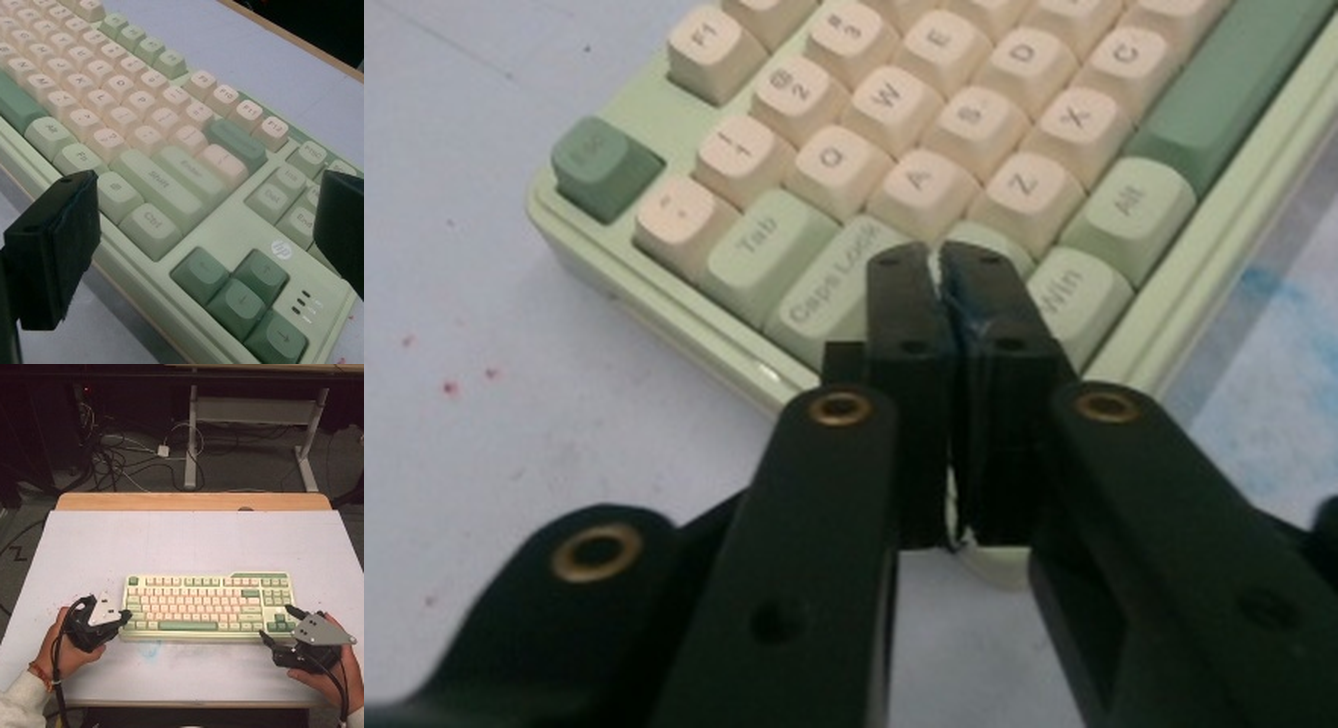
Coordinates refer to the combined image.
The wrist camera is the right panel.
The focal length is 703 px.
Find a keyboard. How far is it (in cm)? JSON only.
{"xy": [922, 108], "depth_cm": 14.9}
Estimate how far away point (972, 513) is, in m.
0.091
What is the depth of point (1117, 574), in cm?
6.3
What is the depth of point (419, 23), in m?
0.254
